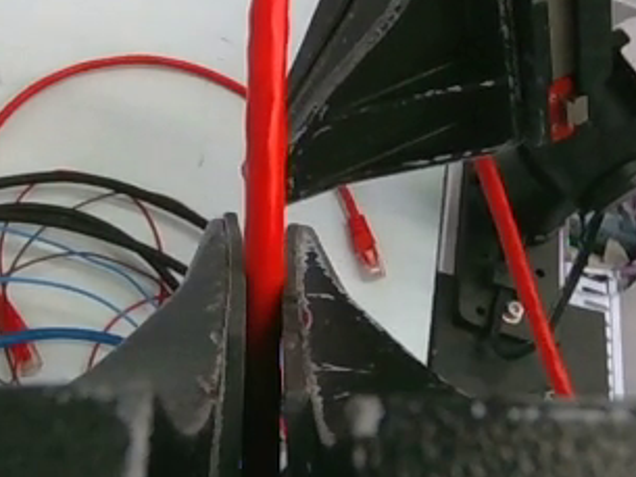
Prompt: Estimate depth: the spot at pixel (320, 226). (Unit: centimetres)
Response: About 51.9 cm

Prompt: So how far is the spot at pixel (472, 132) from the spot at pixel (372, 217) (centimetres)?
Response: About 29.5 cm

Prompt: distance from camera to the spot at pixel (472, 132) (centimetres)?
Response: About 24.0 cm

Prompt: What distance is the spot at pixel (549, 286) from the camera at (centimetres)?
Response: About 53.7 cm

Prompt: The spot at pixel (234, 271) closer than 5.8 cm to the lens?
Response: No

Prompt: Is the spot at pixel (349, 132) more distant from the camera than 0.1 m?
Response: Yes

